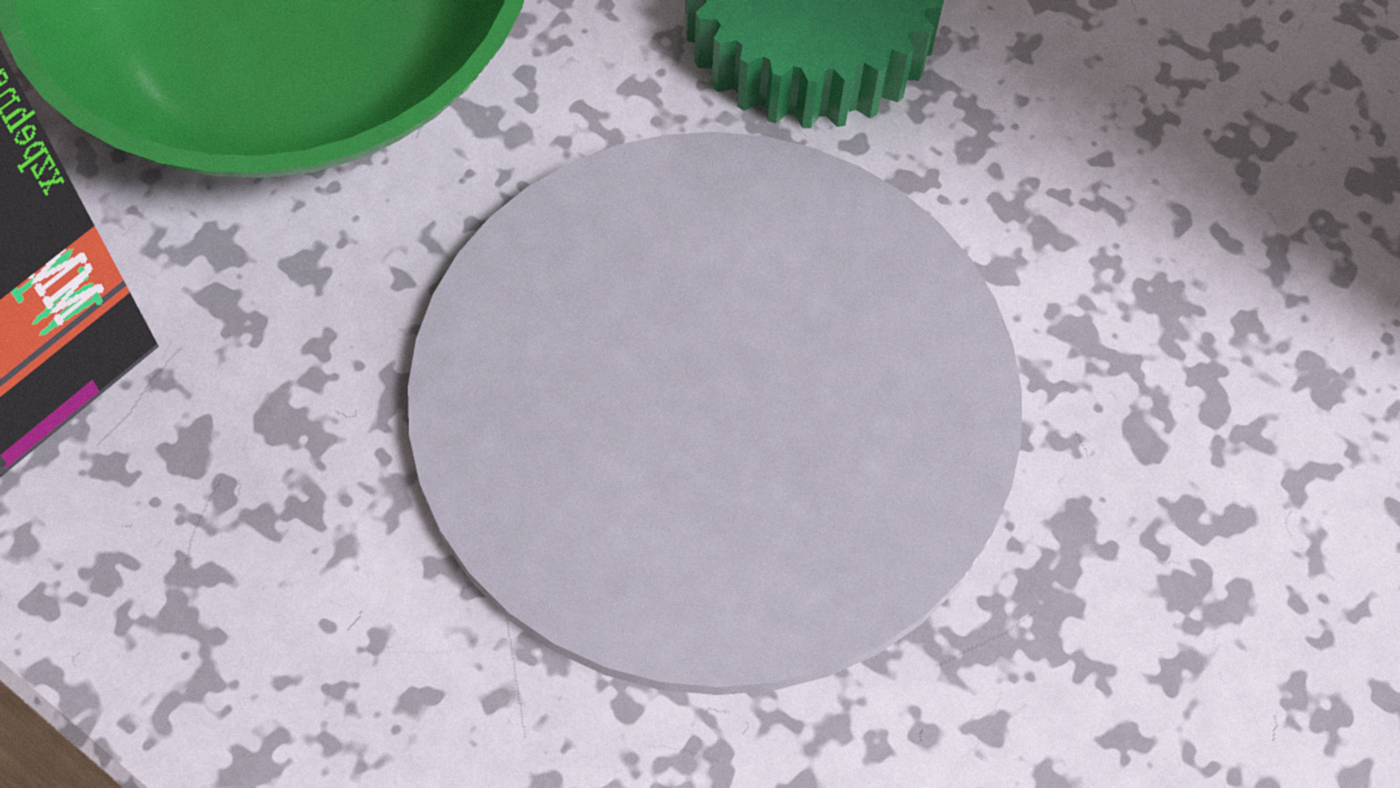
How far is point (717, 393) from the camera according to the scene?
27.6 centimetres

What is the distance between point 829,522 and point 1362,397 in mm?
88

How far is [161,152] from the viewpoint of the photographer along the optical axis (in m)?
0.270

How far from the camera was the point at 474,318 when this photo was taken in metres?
0.280

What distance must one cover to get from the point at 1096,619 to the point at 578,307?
0.300 ft

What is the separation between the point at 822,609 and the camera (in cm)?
26.1

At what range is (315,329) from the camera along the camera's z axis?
0.283 metres

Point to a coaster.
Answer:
(714, 412)

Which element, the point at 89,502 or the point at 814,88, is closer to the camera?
the point at 89,502

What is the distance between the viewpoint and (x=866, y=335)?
0.921 ft

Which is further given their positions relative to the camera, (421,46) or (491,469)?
(421,46)

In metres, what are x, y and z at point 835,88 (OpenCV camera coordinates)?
(0.022, -0.050, 0.295)

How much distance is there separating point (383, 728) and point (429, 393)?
0.168ft

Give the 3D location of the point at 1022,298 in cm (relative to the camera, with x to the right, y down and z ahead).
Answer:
(5.2, -1.5, 28.9)

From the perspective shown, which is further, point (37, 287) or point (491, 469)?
point (491, 469)

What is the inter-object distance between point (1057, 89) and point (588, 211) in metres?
0.083

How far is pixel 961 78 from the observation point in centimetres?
30.7

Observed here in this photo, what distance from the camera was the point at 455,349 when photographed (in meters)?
0.278
